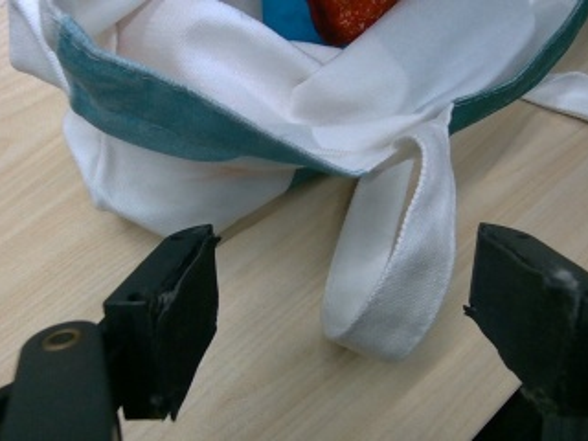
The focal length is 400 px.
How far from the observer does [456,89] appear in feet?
0.552

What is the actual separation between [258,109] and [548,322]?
0.415 feet

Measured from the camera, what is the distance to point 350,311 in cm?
15.1

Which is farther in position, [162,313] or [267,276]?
[267,276]

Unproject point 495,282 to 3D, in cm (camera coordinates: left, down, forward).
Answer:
(-4.5, 1.4, 8.7)

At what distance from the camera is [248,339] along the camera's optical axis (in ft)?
0.540

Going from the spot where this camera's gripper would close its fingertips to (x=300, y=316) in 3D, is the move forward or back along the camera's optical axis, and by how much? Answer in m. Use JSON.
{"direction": "forward", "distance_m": 0.054}

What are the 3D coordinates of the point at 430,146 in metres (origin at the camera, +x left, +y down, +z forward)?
(-0.041, -0.022, 0.118)

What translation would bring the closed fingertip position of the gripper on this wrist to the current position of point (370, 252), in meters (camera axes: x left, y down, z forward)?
(-0.017, 0.006, 0.055)

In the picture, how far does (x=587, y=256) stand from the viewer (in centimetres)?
16.9

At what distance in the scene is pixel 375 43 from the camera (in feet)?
0.516

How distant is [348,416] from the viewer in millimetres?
151

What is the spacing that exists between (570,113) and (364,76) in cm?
12.0

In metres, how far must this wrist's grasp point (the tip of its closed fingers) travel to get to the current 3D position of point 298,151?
0.036

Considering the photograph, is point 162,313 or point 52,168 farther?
point 52,168

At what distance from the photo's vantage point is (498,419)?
15.1cm

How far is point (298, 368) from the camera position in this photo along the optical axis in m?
0.159

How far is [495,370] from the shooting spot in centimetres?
15.4

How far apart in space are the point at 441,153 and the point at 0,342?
7.41 inches

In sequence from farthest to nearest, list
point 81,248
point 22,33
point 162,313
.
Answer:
point 81,248, point 22,33, point 162,313

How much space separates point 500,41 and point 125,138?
0.162 meters

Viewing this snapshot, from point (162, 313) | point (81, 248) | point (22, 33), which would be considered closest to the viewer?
point (162, 313)

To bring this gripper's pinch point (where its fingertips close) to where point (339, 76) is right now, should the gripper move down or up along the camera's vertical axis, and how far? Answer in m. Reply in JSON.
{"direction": "up", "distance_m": 0.065}

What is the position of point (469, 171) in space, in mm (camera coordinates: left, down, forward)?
(-85, -23, 188)

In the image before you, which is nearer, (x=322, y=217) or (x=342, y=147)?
(x=342, y=147)

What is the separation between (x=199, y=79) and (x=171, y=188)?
0.047 meters

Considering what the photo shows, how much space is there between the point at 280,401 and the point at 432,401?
5.9cm
